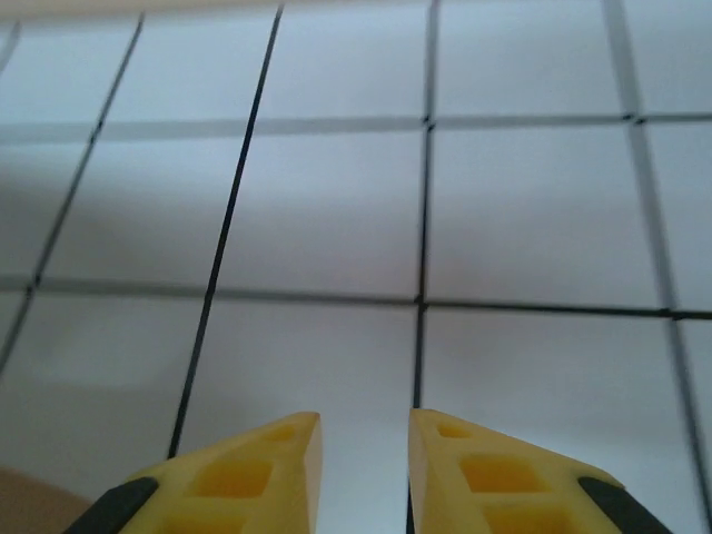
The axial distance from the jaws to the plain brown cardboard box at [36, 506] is 5 cm.
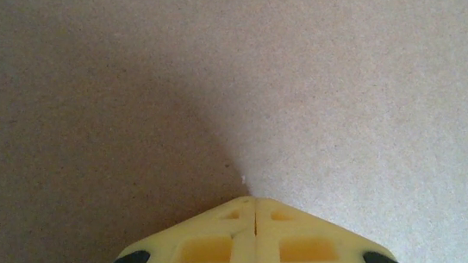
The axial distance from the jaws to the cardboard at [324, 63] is 3 cm.
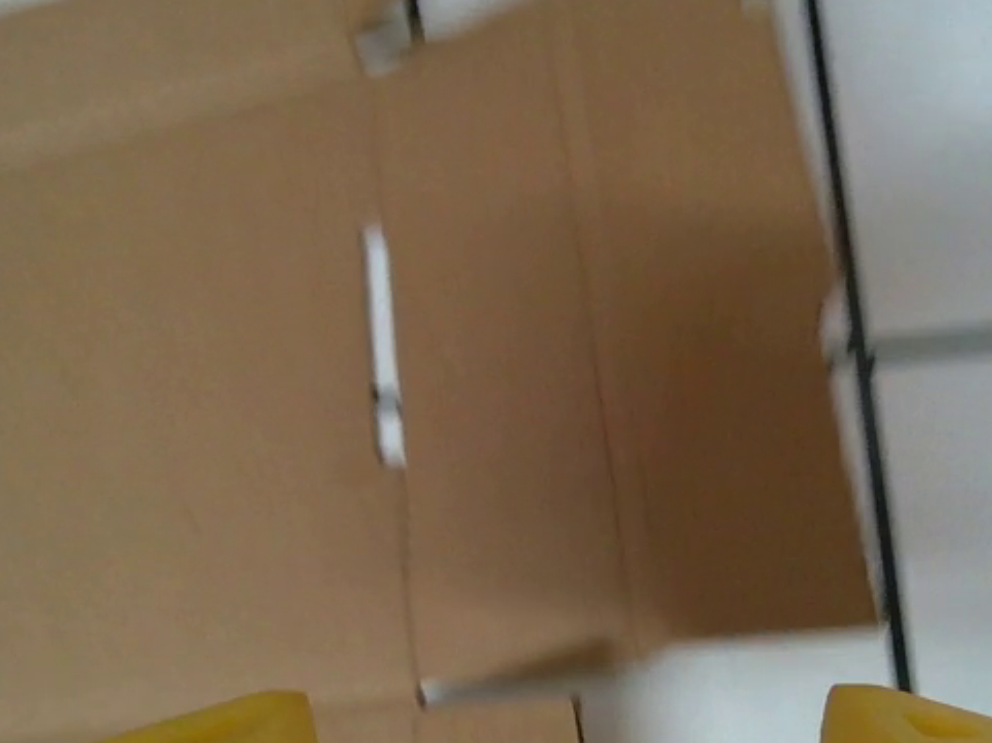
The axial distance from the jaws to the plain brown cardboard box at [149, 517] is 10 cm.
